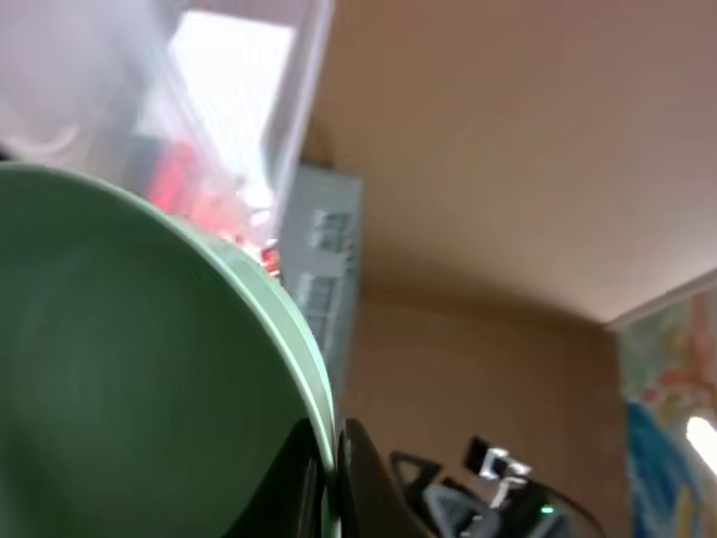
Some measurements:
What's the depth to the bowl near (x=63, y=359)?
12.3 centimeters

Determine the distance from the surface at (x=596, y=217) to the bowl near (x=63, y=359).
79.9 centimeters

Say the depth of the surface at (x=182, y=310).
12.4 centimeters

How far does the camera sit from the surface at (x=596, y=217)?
77.6 centimeters

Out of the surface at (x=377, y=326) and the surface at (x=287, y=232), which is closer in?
The surface at (x=287, y=232)

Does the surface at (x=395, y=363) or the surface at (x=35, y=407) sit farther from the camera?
The surface at (x=395, y=363)

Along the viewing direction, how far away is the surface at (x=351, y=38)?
53.4 centimeters

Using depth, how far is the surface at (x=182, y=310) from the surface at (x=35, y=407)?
4.8 centimeters

